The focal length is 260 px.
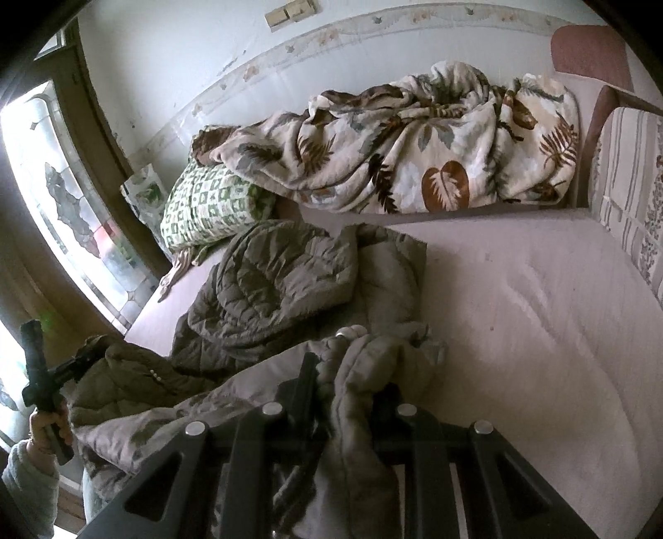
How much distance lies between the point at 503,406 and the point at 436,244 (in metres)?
0.329

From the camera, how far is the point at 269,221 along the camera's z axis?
420mm

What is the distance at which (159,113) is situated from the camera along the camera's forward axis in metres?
0.742

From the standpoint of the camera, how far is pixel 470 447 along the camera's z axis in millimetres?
61

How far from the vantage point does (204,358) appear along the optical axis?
36.8cm

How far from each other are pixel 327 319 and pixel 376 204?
34.4 centimetres

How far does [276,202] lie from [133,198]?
782 mm

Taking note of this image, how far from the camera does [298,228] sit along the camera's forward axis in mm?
410

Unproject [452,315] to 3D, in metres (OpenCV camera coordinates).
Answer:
(0.167, 0.035, 0.340)

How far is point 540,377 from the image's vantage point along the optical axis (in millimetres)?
222

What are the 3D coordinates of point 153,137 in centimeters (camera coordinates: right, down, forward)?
(-89.3, -74.9, 83.5)

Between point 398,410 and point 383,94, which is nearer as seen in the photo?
point 398,410

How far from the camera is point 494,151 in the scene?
0.394m

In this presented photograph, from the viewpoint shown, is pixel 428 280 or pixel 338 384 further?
pixel 428 280

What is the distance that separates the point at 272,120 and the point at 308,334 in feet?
2.232

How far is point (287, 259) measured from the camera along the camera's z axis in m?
0.383

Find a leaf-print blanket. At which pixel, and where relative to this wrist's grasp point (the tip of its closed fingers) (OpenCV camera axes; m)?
(414,137), offset (0.174, -0.378, 0.345)

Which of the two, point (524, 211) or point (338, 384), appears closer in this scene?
point (338, 384)
